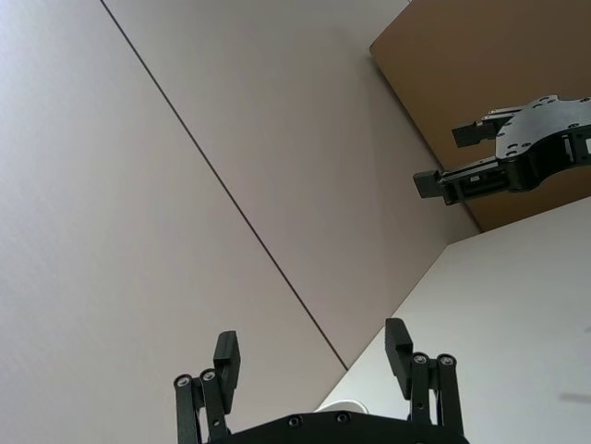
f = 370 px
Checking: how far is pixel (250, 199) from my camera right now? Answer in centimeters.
About 60.0 cm from the camera.
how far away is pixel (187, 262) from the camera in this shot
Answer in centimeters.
It's about 50.9 cm away.
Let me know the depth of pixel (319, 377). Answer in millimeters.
It's roughly 558 mm from the lens.
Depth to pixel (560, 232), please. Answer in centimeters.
Its depth is about 64.4 cm.
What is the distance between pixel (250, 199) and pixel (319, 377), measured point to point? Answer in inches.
Around 11.8 in, point to point.
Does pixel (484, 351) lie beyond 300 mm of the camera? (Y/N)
Y
